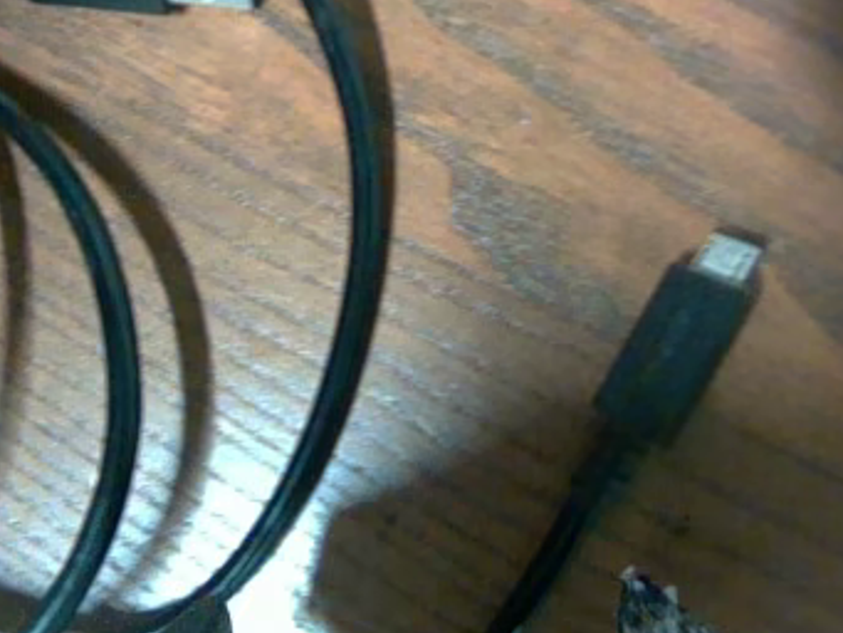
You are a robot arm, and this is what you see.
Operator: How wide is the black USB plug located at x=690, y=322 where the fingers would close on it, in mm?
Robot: About 11 millimetres
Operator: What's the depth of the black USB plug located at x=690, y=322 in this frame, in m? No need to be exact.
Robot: About 0.10 metres
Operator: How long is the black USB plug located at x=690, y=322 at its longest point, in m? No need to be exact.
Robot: About 0.03 metres
